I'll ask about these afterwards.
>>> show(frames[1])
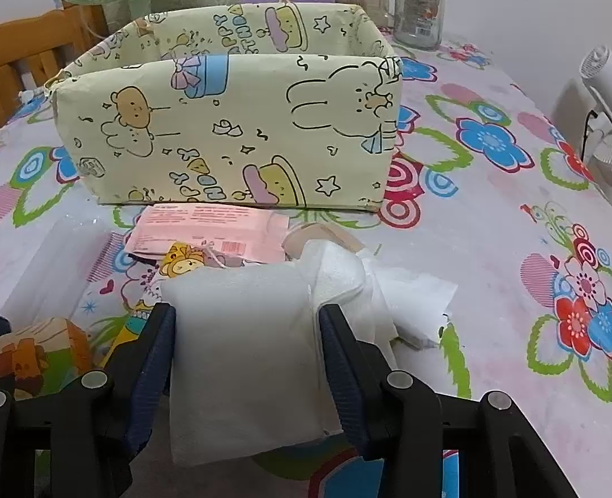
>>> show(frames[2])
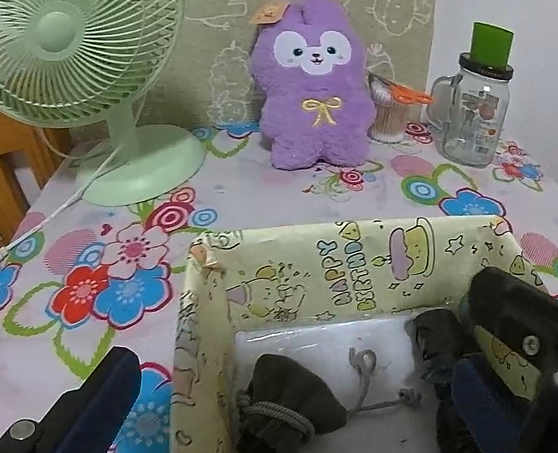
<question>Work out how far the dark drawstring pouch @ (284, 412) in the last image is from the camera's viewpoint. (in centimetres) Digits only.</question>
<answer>18.1</answer>
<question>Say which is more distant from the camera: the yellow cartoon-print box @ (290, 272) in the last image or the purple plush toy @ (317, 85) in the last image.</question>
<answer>purple plush toy</answer>
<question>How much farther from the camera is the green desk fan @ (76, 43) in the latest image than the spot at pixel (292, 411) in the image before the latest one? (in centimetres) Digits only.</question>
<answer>13.8</answer>
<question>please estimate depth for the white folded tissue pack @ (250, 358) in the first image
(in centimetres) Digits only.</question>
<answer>10.9</answer>
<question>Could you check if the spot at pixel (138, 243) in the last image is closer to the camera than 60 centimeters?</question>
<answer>yes</answer>
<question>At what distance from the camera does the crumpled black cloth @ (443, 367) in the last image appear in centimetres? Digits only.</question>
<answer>19.9</answer>
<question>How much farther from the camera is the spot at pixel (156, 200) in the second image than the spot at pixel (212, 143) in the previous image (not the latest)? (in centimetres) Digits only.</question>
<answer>23.6</answer>
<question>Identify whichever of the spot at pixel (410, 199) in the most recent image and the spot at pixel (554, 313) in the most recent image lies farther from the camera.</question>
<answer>spot at pixel (410, 199) in the most recent image</answer>
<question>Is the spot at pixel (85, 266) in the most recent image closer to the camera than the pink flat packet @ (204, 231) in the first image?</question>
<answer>no</answer>
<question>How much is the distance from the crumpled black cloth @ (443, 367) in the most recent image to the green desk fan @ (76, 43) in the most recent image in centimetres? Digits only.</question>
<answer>35.8</answer>
